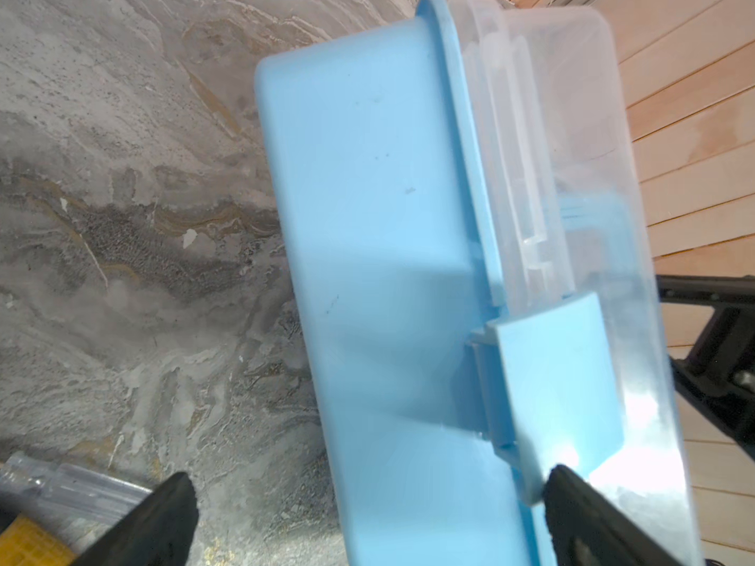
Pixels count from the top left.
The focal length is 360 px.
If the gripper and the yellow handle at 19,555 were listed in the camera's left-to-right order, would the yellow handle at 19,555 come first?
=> yes
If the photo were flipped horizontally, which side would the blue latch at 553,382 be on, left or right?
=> left
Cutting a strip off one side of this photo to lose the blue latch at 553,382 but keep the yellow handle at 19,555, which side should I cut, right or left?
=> right
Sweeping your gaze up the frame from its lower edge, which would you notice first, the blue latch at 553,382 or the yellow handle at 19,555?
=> the yellow handle
